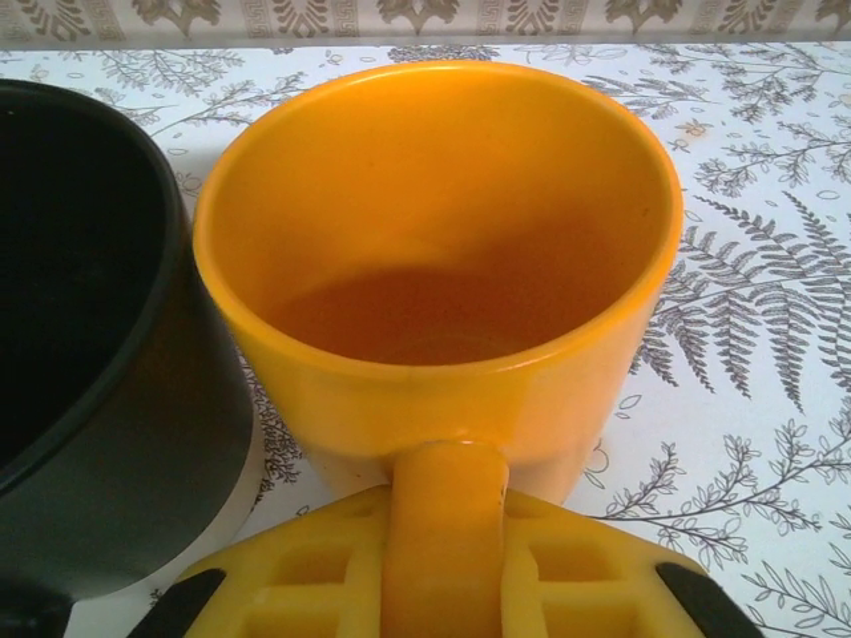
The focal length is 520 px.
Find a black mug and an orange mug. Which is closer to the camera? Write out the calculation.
Black mug: at (128, 419), depth ~ 7.1 cm
Orange mug: at (435, 242), depth ~ 13.8 cm
Comparison: 7.1 < 13.8
Answer: black mug
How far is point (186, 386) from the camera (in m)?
0.084
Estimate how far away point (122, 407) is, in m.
0.069
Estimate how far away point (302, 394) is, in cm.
7.3
